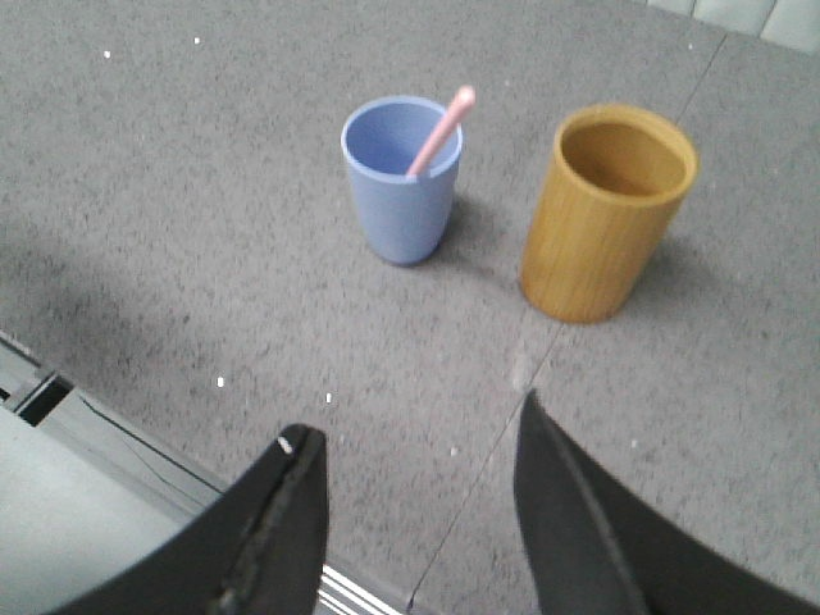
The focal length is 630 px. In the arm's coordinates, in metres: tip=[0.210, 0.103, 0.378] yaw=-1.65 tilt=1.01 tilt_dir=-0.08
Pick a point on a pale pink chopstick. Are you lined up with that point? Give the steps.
Pale pink chopstick: at (463, 103)
Going straight down, the gripper lands: below the image
Gap right in the image ≈ 0.023 m
Gap up in the image ≈ 0.192 m
Image right, in the arm's axes = (cos(yaw), sin(yaw)) = (cos(-1.65), sin(-1.65)) = (-0.079, -0.997)
Image up, in the arm's axes = (-sin(yaw), cos(yaw)) = (0.997, -0.079)
Move = gap right × image right + gap up × image up = 0.023 × (-0.079, -0.997) + 0.192 × (0.997, -0.079) = (0.190, -0.038) m
Target = tip + move = (0.210, 0.103) + (0.190, -0.038) = (0.400, 0.065) m
Length of the move = √(0.190² + (-0.038)²) = 0.194 m
Lined up (within 0.02 m)? 0.194 ≥ 0.02, so no
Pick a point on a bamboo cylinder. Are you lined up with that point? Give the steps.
Bamboo cylinder: at (622, 172)
Going straight down, the gripper lands: below the image
Gap right in the image ≈ 0.137 m
Gap up in the image ≈ 0.270 m
Image right, in the arm's axes = (cos(yaw), sin(yaw)) = (cos(-1.65), sin(-1.65)) = (-0.079, -0.997)
Image up, in the arm's axes = (-sin(yaw), cos(yaw)) = (0.997, -0.079)
Move = gap right × image right + gap up × image up = 0.137 × (-0.079, -0.997) + 0.270 × (0.997, -0.079) = (0.258, -0.158) m
Target = tip + move = (0.210, 0.103) + (0.258, -0.158) = (0.468, -0.055) m
Length of the move = √(0.258² + (-0.158)²) = 0.303 m
Lined up (within 0.02 m)? 0.303 ≥ 0.02, so no
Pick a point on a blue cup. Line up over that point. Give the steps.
Blue cup: at (402, 210)
Going straight down, the gripper lands: below the image
Gap right in the image ≈ -0.007 m
Gap up in the image ≈ 0.244 m
Image right, in the arm's axes = (cos(yaw), sin(yaw)) = (cos(-1.65), sin(-1.65)) = (-0.079, -0.997)
Image up, in the arm's axes = (-sin(yaw), cos(yaw)) = (0.997, -0.079)
Move = gap right × image right + gap up × image up = -0.007 × (-0.079, -0.997) + 0.244 × (0.997, -0.079) = (0.244, -0.012) m
Target = tip + move = (0.210, 0.103) + (0.244, -0.012) = (0.454, 0.091) m
Length of the move = √(0.244² + (-0.012)²) = 0.244 m
Lined up before the move (within 0.02 m)? 0.244 ≥ 0.02, so no
